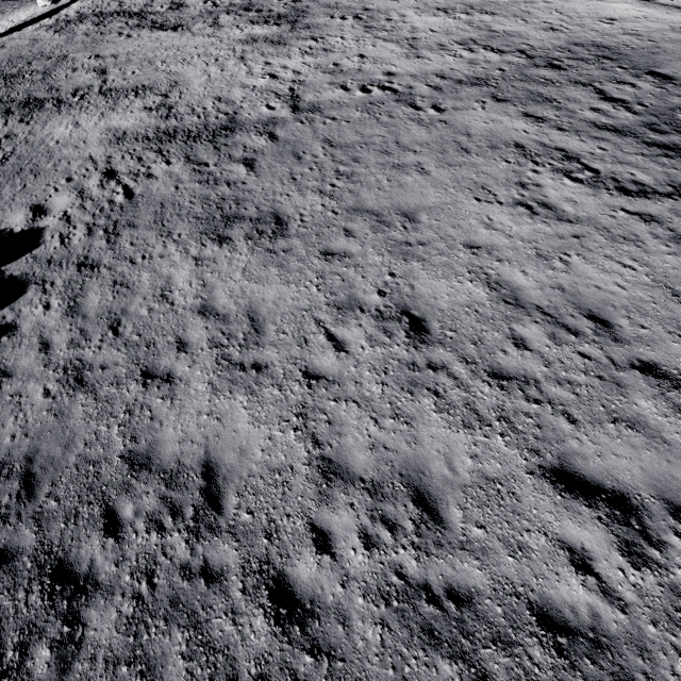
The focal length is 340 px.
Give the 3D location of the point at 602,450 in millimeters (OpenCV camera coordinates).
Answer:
(4787, 2010, 6215)

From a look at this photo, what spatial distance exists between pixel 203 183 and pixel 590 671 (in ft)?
53.0

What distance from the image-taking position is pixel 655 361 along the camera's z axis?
23.2 ft

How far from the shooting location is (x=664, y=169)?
10.4 m

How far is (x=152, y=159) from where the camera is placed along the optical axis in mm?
14812

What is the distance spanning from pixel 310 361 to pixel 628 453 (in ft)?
21.1

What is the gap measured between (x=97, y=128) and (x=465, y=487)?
22831 millimetres

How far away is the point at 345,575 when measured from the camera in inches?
222

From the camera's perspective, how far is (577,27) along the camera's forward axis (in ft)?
55.8

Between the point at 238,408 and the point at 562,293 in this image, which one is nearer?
the point at 238,408

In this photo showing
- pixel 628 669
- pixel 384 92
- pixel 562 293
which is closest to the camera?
pixel 628 669

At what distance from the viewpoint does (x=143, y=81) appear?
20.4 m

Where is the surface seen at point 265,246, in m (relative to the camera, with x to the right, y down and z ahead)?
(-2.35, -2.96, 10.69)

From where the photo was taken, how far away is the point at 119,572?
6074 millimetres

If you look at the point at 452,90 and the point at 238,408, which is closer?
the point at 238,408

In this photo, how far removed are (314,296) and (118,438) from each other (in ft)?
18.7

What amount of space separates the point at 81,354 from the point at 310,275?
650 cm

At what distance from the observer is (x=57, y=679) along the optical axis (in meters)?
5.28

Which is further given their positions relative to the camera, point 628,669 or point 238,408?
point 238,408

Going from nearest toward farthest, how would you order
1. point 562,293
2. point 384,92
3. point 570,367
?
point 570,367, point 562,293, point 384,92

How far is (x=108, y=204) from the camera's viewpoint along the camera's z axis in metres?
13.2

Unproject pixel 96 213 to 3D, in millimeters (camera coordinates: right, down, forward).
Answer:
(-9284, -4834, 12945)

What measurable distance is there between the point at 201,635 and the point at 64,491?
419 cm
